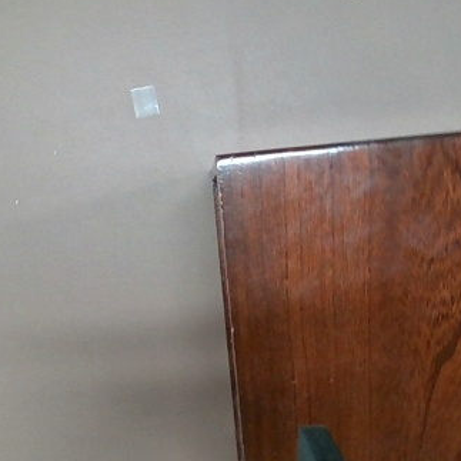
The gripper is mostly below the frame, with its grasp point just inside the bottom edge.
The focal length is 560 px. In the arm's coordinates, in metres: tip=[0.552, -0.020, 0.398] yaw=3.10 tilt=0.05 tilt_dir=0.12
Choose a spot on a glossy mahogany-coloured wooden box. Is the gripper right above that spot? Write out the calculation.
Glossy mahogany-coloured wooden box: at (424, 334)
Where the gripper would land: (184, 261)
Error right in the image ≈ 0.161 m
Error up in the image ≈ -0.021 m
Image right, in the arm's axes = (cos(yaw), sin(yaw)) = (cos(3.10), sin(3.10)) = (-0.999, 0.042)
Image up, in the arm's axes = (-sin(yaw), cos(yaw)) = (-0.042, -0.999)
Move = error right × image right + error up × image up = 0.161 × (-0.999, 0.042) + (-0.021) × (-0.042, -0.999) = (-0.160, 0.028) m
Goal = tip + move = (0.552, -0.020) + (-0.160, 0.028) = (0.392, 0.008) m
Distance to move = √((-0.160)² + 0.028²) = 0.162 m
Lined up (within 0.02 m)? 0.162 ≥ 0.02, so no
